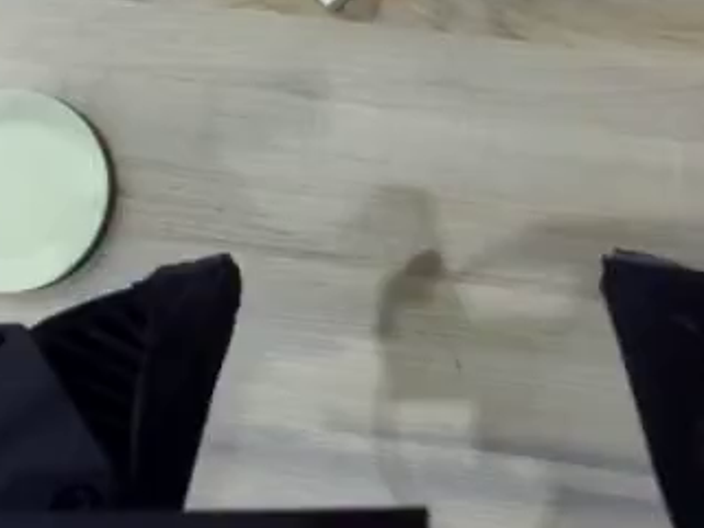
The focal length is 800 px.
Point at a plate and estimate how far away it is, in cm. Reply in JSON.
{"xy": [12, 191], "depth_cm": 45.5}
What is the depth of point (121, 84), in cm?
45.6
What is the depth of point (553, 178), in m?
0.44
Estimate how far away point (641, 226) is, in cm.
43.2
